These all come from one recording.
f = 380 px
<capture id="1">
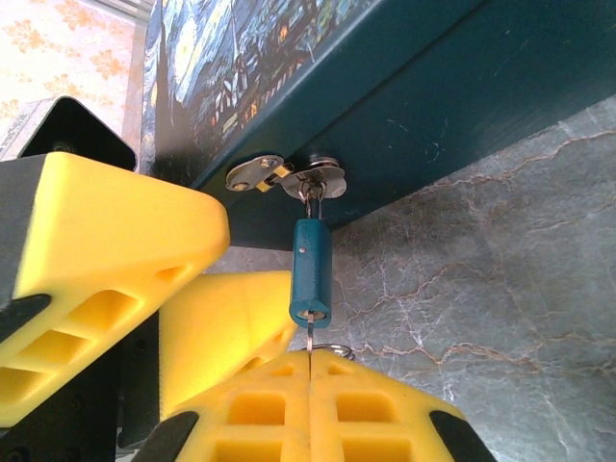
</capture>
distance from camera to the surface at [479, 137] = 10.6 cm
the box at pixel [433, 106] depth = 8.9 cm
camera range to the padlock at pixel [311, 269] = 9.6 cm
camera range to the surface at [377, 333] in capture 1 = 14.7 cm
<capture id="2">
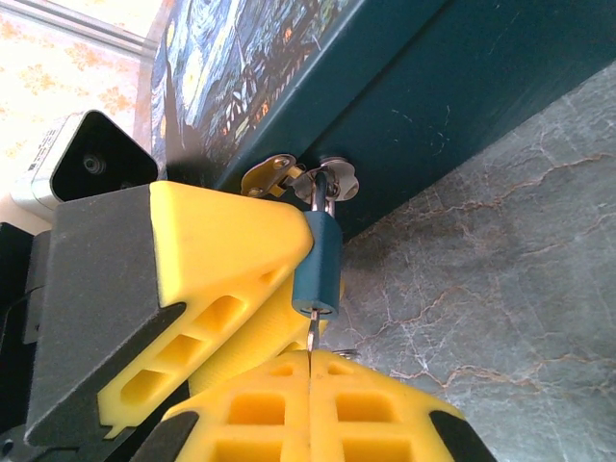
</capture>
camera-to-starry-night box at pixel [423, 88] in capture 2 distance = 9.3 cm
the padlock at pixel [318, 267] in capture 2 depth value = 9.4 cm
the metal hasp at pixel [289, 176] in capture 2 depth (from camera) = 10.8 cm
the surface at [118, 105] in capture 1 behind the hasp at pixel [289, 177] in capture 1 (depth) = 60.2 cm
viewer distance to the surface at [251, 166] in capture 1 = 9.9 cm
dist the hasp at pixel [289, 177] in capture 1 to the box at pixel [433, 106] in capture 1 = 4.2 cm
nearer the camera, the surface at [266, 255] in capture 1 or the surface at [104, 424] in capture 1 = The surface at [104, 424] in capture 1
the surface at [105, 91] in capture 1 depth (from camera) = 69.5 cm
